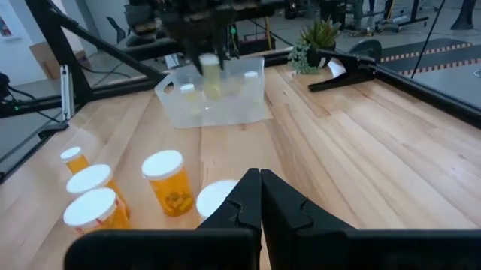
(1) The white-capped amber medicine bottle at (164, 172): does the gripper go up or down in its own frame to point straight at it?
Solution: You'd move down.
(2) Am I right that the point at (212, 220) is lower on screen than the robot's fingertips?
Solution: Yes.
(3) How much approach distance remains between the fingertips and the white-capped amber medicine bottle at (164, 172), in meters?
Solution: Approximately 0.126 m.
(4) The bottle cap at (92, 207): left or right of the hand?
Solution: From what I can see, left.
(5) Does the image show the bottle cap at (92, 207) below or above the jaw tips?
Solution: The bottle cap at (92, 207) appears below the jaw tips in the image.
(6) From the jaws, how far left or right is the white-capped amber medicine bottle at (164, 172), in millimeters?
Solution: It comes to 88 mm left.
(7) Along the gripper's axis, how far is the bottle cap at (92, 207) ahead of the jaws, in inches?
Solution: 3.4 in from the fingertips.
